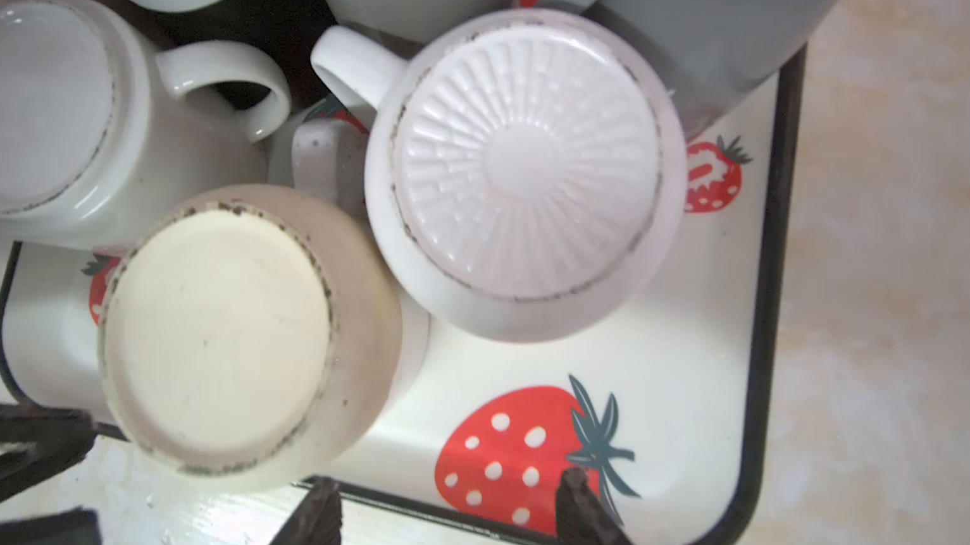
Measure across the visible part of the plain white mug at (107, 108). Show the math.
Physical size ≈ 7.6 cm
Edge pixels: (66, 246), (132, 25)
Size in pixels = √((132 - 66)² + (246 - 25)²) = 231 px
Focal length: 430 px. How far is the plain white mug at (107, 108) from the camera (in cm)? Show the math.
Depth = focal length × physical size / size in pixels = 430 × 7.6 / 231 = 14.1 cm
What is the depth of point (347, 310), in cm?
11.4
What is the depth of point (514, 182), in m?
0.116
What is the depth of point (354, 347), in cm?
11.5
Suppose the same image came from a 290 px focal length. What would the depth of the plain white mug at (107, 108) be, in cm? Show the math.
Depth = focal length × physical size / size in pixels = 290 × 7.6 / 231 = 9.5 cm
